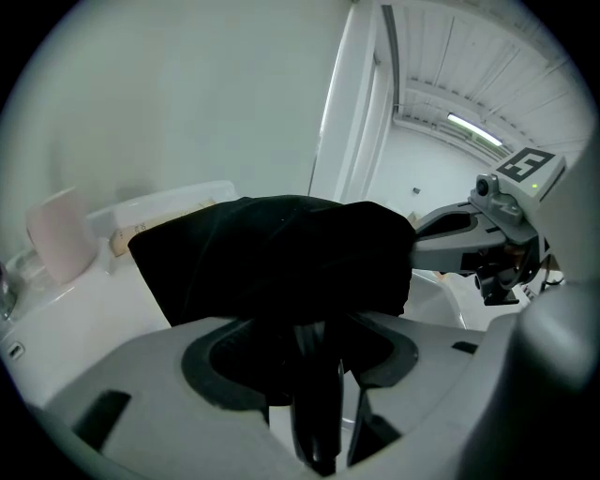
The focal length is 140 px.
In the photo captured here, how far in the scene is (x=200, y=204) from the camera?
0.817ft

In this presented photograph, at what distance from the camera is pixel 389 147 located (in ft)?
9.226

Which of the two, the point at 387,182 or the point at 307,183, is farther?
the point at 387,182

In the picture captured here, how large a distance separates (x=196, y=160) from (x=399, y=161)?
4060mm

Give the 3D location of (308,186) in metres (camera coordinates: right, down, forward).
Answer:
(0.071, -0.402, 1.037)

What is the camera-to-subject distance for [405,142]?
8.472 feet

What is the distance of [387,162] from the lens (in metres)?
2.948

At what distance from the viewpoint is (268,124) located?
49.2cm

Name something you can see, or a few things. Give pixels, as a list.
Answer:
- bag (280, 252)

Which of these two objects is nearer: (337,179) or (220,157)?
(220,157)

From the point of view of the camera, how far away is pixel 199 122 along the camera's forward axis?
0.930 feet

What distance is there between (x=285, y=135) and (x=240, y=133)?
27.1 cm

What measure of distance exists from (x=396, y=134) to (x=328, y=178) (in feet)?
11.371

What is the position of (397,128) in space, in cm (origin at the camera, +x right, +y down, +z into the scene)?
(243.1, -272.6, 255.5)

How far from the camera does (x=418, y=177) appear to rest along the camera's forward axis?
2685 millimetres

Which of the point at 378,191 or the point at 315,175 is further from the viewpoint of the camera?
the point at 378,191

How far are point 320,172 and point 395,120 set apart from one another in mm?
3561

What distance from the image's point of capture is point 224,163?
42.2cm
